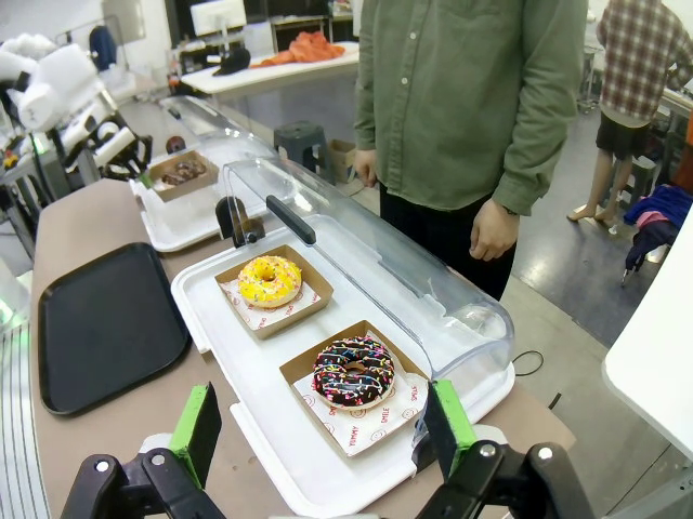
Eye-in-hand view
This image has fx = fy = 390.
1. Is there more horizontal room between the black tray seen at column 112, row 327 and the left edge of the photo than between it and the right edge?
no
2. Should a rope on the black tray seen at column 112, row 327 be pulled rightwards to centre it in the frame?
yes
